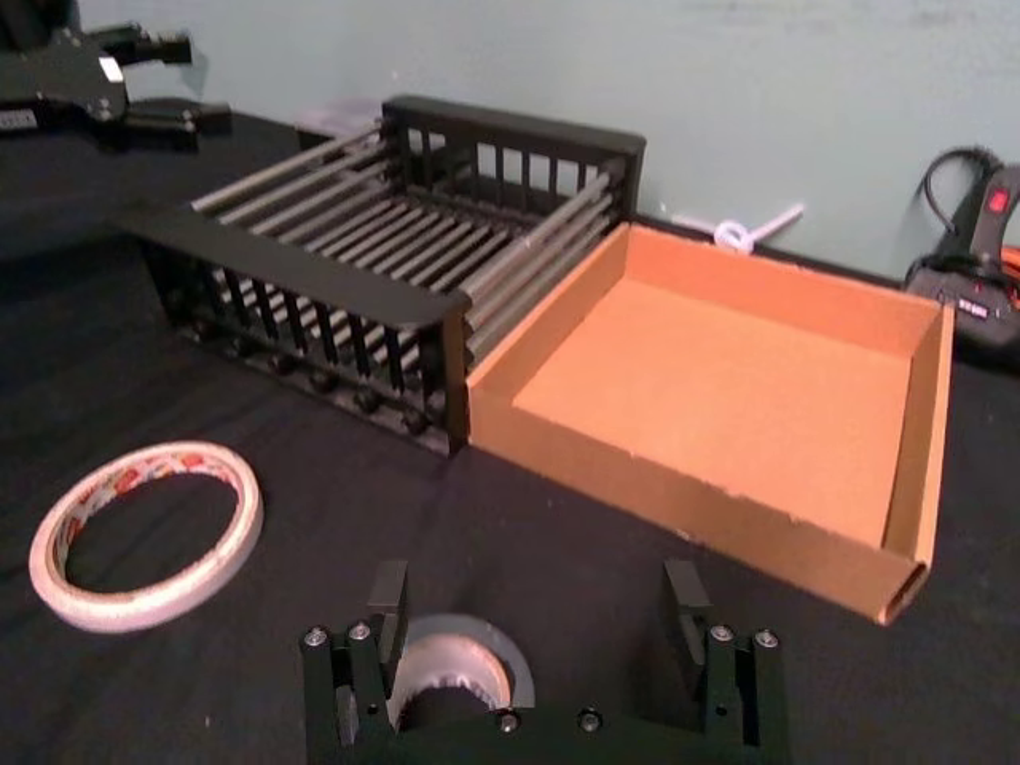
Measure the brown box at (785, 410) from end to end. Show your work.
Physical size ~ 20.3 cm
Opposite edges: (540, 303), (939, 477)
Apparent size = sqrt((939 - 540)**2 + (477 - 303)**2) = 435 px
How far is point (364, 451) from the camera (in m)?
0.32
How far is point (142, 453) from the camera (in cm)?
30.6
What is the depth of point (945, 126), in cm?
38.7
